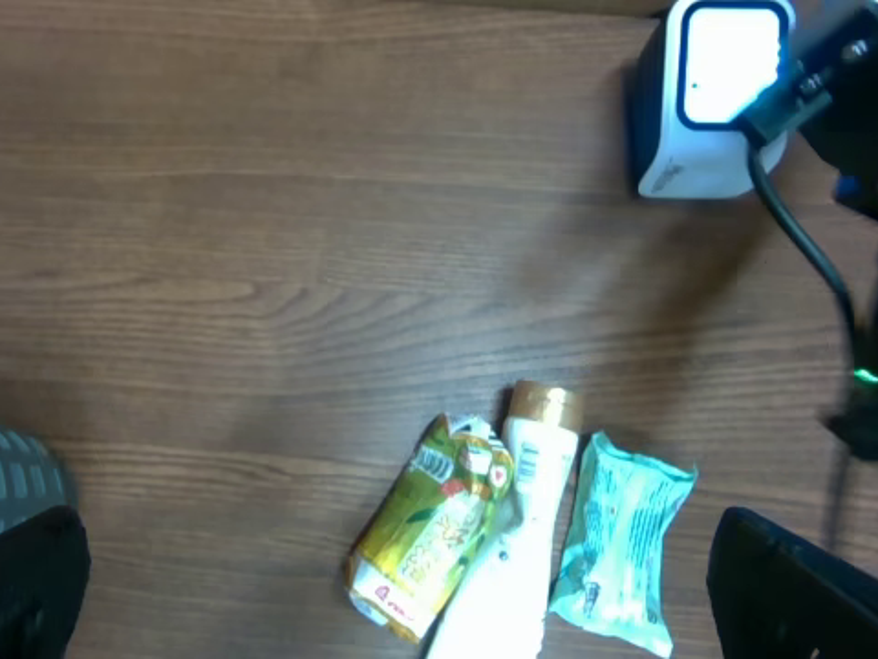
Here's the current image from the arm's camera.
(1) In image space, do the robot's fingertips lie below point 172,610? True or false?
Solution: False.
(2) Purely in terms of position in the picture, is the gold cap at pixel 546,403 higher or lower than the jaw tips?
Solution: The gold cap at pixel 546,403 is higher in the picture.
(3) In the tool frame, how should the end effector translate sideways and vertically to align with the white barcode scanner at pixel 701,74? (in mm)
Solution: Move 213 mm right and 53 mm up.
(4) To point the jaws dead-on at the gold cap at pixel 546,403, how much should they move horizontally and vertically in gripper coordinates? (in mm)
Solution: You'd move 99 mm right and 134 mm down.
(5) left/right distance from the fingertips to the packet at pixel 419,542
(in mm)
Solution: I'd say 19 mm right.
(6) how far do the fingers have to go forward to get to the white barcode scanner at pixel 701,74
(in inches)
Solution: Approx. 14.5 in.
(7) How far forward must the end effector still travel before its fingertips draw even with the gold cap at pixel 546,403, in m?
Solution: Looks like 0.246 m.
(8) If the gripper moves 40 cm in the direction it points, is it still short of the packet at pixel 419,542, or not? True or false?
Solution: false
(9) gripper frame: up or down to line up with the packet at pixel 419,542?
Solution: Shift down.
